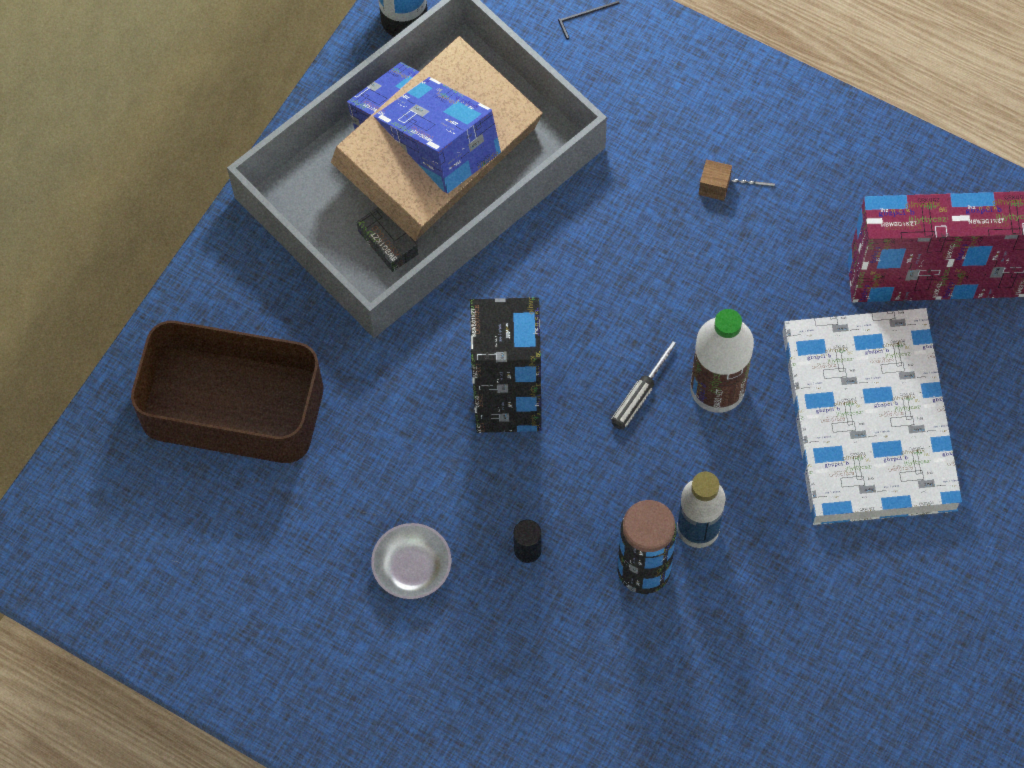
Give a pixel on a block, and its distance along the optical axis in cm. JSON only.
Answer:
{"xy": [715, 180], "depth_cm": 283.8}

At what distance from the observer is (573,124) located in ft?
9.534

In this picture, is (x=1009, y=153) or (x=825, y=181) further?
(x=1009, y=153)

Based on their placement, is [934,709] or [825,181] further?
[825,181]

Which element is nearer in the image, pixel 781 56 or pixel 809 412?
pixel 809 412

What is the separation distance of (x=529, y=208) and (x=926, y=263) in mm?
486

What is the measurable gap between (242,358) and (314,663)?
38.8 cm

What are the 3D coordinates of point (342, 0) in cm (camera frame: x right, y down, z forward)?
(-24.2, -54.7, 334.4)

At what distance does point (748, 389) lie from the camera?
2762mm

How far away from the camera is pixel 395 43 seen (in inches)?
113.17

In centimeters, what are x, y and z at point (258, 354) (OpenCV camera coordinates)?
(-29.9, -3.5, 276.3)

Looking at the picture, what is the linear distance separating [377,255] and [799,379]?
20.87 inches

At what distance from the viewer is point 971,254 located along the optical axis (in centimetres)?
269.7

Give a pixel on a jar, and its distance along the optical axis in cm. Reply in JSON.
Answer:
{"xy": [646, 546], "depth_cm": 252.4}

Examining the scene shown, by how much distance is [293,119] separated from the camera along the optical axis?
2.833m

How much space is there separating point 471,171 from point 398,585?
20.04 inches

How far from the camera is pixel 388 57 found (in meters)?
2.888

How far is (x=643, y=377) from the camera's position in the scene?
2.751 meters

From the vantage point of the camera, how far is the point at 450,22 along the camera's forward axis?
9.649 ft
